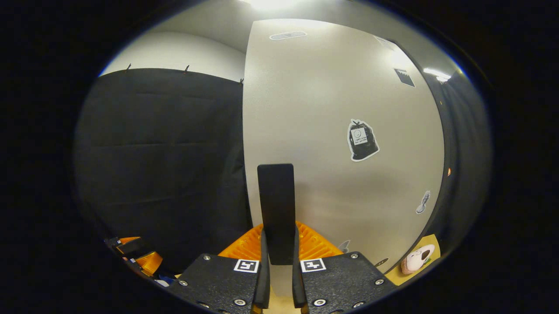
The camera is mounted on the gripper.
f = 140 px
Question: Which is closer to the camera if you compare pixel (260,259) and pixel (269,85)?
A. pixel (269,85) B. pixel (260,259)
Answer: B.

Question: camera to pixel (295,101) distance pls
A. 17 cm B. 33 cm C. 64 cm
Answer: A.

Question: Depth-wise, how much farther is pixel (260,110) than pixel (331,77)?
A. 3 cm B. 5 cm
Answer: B.

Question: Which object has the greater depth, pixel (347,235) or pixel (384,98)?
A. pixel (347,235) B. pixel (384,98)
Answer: A.

